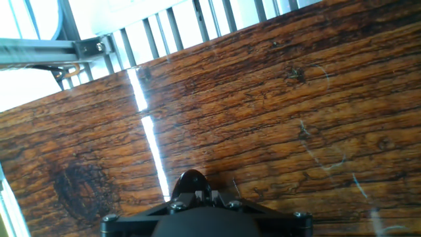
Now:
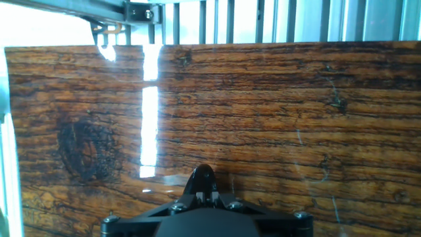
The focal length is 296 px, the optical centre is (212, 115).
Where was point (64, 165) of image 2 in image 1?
[68, 213]
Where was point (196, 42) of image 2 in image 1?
[151, 58]
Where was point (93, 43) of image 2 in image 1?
[59, 89]
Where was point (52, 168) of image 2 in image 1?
[59, 219]
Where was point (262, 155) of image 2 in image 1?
[243, 145]
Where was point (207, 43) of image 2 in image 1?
[161, 56]
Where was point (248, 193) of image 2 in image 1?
[243, 186]
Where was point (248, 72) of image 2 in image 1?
[206, 70]
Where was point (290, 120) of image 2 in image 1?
[258, 104]
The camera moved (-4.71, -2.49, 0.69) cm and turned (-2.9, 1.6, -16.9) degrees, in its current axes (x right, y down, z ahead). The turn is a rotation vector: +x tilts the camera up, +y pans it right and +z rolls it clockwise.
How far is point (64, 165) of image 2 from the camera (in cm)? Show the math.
Match in image 1: (68, 213)
Lens distortion: small
Corrected for the turn = (68, 213) rotated by (2.9, -1.6, 16.9) degrees = (39, 151)
Parallax in x = 39 − 64 = -25 px
Pixels from centre = 39 − 212 = -173 px
Depth = (focal length × move right − pixels from centre × move ahead) ÷ parallax = (296 × (-4.71) − (-173) × 0.69) ÷ (-25) = (-1394.16 − (-119.37)) ÷ (-25) = -1274.79 ÷ (-25) = 51.0 cm
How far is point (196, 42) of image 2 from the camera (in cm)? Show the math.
Match in image 1: (151, 58)
Lens distortion: small
Corrected for the turn = (151, 58) rotated by (2.9, -1.6, 16.9) degrees = (163, 25)
Parallax in x = 163 − 196 = -33 px
Pixels from centre = 163 − 212 = -49 px
Depth = (focal length × move right − pixels from centre × move ahead) ÷ parallax = (296 × (-4.71) − (-49) × 0.69) ÷ (-33) = (-1394.16 − (-33.81)) ÷ (-33) = -1360.35 ÷ (-33) = 41.2 cm
